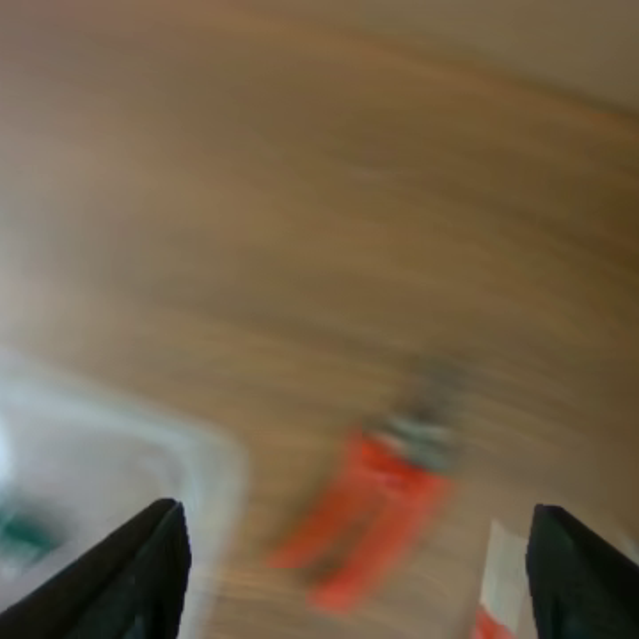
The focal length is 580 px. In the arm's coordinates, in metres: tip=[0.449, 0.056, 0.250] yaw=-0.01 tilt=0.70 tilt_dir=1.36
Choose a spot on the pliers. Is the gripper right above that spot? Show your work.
Pliers: at (391, 480)
Going straight down, the gripper lands at: (284, 484)
Offset right in the image ~ 0.065 m
Offset up in the image ~ 0.004 m
Image right, in the arm's axes = (cos(yaw), sin(yaw)) = (cos(-0.01), sin(-0.01)) = (1.000, -0.010)
Image up, in the arm's axes = (-sin(yaw), cos(yaw)) = (0.010, 1.000)
Move = offset right * image right + offset up * image up = 0.065 * (1.000, -0.010) + 0.004 * (0.010, 1.000) = (0.065, 0.003) m
New position = tip + move = (0.449, 0.056) + (0.065, 0.003) = (0.514, 0.059) m
Length of the move = sqrt(0.065**2 + 0.003**2) = 0.065 m
Lined up (within 0.02 m)? 0.065 >= 0.02, so no
